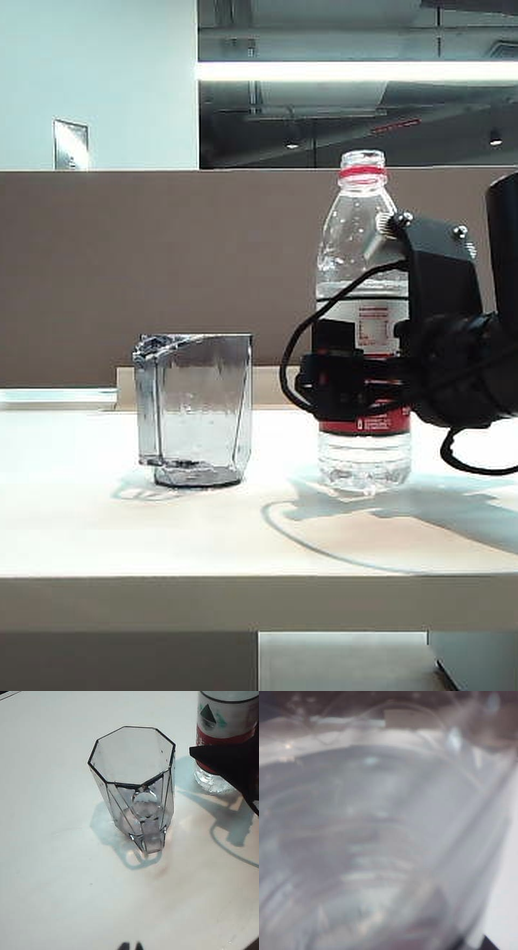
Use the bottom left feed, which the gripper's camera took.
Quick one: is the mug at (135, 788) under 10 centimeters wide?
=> Yes
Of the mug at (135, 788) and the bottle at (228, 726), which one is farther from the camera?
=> bottle
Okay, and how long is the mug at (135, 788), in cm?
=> 11.5
